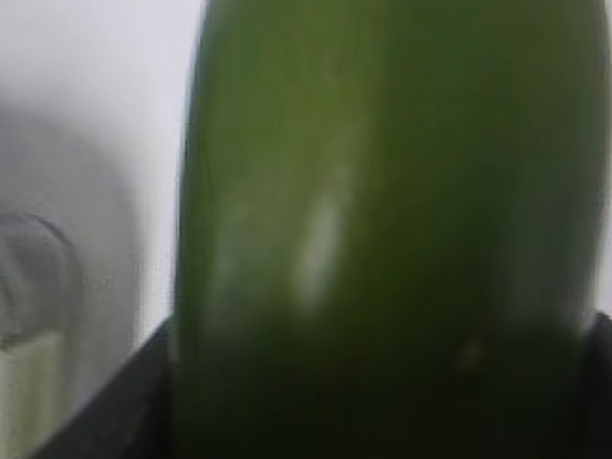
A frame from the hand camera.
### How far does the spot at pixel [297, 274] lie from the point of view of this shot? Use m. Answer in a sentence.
The distance between the lens and the spot at pixel [297, 274] is 0.079 m.

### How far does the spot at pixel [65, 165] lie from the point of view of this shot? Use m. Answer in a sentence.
The distance between the lens and the spot at pixel [65, 165] is 0.301 m.

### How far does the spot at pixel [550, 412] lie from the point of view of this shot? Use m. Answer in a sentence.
The distance between the lens and the spot at pixel [550, 412] is 0.093 m.

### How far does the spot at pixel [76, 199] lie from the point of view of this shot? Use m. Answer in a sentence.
The distance between the lens and the spot at pixel [76, 199] is 0.301 m.

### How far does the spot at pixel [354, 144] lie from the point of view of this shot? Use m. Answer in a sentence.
The distance between the lens and the spot at pixel [354, 144] is 0.074 m.

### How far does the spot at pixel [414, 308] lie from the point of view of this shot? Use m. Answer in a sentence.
The distance between the lens and the spot at pixel [414, 308] is 0.079 m.

